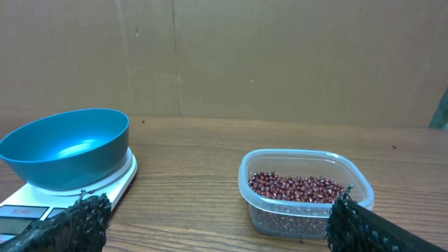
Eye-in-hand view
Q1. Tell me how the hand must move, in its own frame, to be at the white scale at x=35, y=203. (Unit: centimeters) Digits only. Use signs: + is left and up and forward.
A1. [+26.1, -15.8, +16.6]

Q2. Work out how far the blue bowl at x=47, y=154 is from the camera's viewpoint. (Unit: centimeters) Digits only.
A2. 37.3

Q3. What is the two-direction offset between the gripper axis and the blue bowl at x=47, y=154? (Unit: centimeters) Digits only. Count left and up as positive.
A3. [+29.1, -12.8]

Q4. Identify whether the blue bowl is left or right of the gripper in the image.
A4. left

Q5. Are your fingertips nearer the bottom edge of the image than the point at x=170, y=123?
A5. yes

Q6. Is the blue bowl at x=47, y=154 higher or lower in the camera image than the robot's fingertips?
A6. higher

